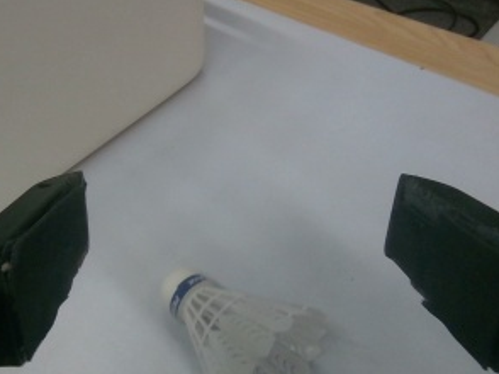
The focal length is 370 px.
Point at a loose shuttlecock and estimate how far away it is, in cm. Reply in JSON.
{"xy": [240, 320], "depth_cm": 15.4}
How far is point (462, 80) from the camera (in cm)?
32.0
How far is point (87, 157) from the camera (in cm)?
27.8
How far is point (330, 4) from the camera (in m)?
0.408
